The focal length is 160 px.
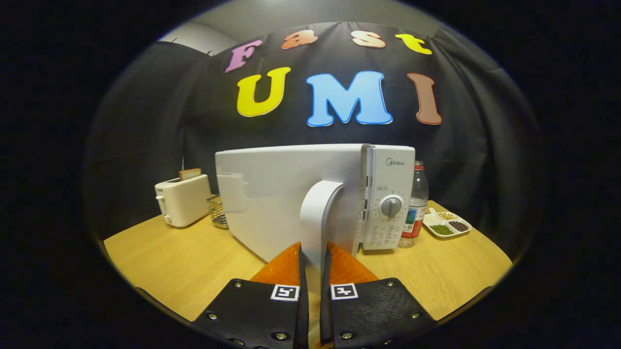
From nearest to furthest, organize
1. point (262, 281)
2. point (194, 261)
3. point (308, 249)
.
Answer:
point (262, 281) < point (308, 249) < point (194, 261)

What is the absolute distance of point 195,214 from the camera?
40.5 centimetres

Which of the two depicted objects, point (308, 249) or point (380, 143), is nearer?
point (308, 249)

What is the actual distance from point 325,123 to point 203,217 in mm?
626

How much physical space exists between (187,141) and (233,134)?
16.50 inches

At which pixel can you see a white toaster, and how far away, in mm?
(182, 199), 358 mm

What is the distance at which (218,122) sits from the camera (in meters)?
0.707

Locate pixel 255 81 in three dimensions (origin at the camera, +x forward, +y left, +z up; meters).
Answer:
(0.631, 0.308, 0.598)

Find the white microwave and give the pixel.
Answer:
[390,167]

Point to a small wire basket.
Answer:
[218, 211]

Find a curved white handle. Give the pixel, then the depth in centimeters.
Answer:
(318, 208), 10.9 centimeters

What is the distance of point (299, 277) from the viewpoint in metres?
0.080

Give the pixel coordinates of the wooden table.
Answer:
(170, 272)

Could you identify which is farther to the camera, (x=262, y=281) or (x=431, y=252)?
(x=431, y=252)

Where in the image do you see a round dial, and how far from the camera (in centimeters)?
(391,207), 25.7 centimeters

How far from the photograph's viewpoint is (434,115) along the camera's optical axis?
1.637 ft

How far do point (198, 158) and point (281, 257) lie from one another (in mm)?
984

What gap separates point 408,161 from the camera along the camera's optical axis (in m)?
0.237

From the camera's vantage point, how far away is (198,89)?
0.686 m

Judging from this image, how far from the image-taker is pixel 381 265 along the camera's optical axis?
24.5cm

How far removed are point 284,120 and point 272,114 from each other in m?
0.072

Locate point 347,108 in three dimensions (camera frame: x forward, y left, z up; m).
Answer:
(0.579, -0.134, 0.341)

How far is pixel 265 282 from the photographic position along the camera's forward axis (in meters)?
0.072
